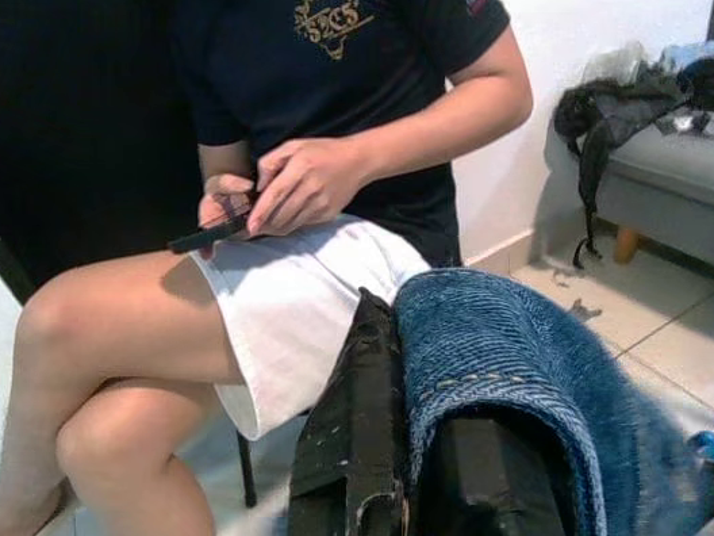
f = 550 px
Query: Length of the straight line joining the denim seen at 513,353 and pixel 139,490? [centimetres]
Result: In the real scene, the denim seen at 513,353 and pixel 139,490 are separated by 59.5 cm, point to point.
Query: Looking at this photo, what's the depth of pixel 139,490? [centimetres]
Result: Seen from the camera, pixel 139,490 lies at a depth of 56.6 cm.
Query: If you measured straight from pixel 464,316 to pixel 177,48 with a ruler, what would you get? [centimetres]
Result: distance from pixel 464,316 to pixel 177,48 is roughly 74.5 cm
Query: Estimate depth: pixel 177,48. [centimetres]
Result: Pixel 177,48 is at a depth of 71.3 cm.
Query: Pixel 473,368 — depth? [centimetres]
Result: From the viewpoint of this photo, pixel 473,368 is 6.7 cm away.
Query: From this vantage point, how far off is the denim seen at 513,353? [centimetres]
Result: Relative to the camera, the denim seen at 513,353 sits at a depth of 7.0 cm.
